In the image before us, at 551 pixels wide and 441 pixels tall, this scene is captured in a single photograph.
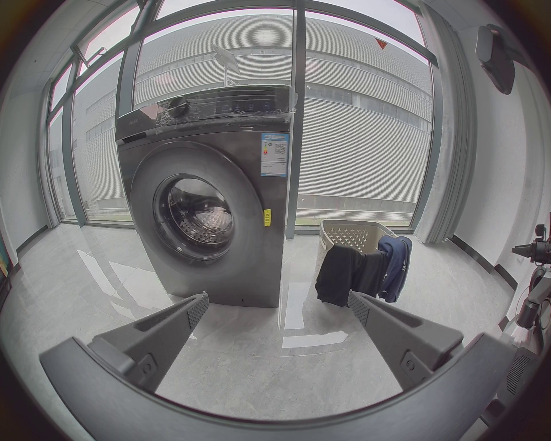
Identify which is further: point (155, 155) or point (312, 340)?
point (312, 340)

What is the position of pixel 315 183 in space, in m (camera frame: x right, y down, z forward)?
(0.333, -0.305, 1.187)

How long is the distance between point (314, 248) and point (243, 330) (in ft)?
2.503

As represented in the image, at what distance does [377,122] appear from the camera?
95.5cm

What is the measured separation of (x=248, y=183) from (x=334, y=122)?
1.049m

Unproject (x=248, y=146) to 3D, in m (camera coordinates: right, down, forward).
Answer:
(-0.067, -0.185, 0.348)

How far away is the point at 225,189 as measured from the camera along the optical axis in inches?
14.69

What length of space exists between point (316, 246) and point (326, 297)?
59.3cm

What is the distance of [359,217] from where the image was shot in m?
1.334

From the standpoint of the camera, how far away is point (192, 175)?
0.368 meters

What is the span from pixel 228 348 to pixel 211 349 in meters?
0.067

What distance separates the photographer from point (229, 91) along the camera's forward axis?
287mm

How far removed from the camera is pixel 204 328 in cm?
52.7

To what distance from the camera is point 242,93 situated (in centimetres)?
28.9

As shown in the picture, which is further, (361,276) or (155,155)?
(361,276)

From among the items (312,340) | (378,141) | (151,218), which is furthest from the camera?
(378,141)

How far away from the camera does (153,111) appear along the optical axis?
11.43 inches

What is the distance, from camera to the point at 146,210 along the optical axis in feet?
1.333

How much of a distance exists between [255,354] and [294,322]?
217 millimetres

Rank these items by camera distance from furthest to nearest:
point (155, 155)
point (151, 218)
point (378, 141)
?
point (378, 141) > point (151, 218) > point (155, 155)

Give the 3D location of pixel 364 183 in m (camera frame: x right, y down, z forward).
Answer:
(0.797, -0.328, 1.190)

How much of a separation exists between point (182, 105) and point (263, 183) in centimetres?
30.5

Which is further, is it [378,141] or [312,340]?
[378,141]
